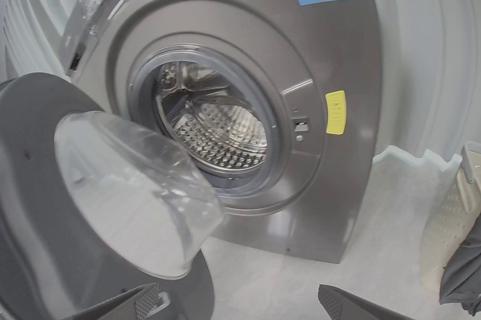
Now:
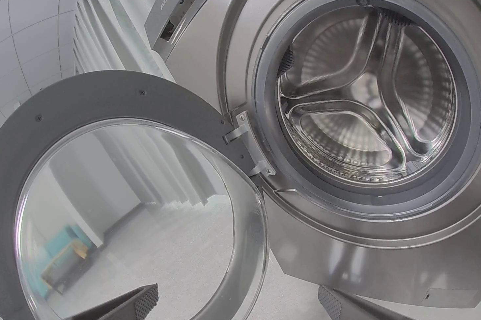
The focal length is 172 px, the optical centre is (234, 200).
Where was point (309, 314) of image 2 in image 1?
[213, 260]
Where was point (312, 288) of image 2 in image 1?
[216, 241]
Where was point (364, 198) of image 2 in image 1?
[218, 182]
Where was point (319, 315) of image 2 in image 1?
[219, 260]
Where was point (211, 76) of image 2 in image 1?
[107, 103]
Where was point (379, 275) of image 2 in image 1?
[245, 232]
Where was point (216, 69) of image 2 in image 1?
[110, 100]
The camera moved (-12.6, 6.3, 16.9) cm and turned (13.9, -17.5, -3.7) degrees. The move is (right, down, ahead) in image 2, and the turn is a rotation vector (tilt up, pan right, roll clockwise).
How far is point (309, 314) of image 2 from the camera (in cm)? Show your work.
Match in image 1: (213, 260)
Lens distortion: too large to triangulate
Depth: about 40.9 cm
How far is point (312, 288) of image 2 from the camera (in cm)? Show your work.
Match in image 1: (216, 241)
Lens distortion: too large to triangulate
Depth: about 47.5 cm
